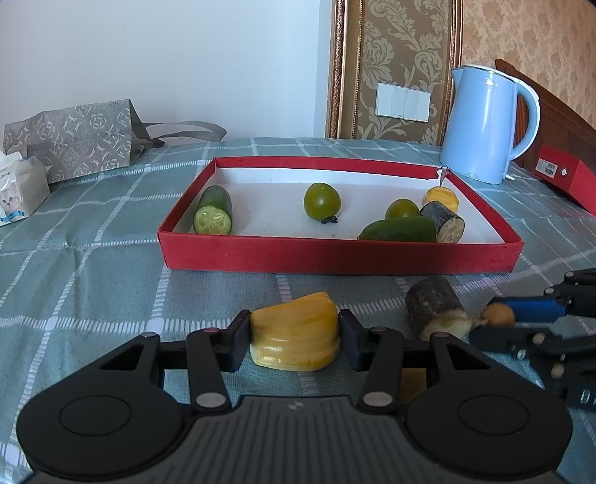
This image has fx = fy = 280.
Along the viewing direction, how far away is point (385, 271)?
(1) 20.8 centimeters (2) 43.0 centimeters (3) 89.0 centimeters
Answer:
(1)
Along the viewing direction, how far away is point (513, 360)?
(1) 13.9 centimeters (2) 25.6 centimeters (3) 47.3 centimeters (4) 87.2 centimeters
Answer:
(1)
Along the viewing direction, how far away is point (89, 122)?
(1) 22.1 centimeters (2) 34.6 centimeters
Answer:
(2)
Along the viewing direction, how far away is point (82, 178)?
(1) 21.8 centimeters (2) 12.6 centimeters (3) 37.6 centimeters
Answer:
(3)
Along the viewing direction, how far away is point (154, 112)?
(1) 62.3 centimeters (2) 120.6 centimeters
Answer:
(1)
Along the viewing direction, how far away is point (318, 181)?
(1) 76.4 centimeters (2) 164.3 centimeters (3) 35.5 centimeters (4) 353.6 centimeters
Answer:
(3)
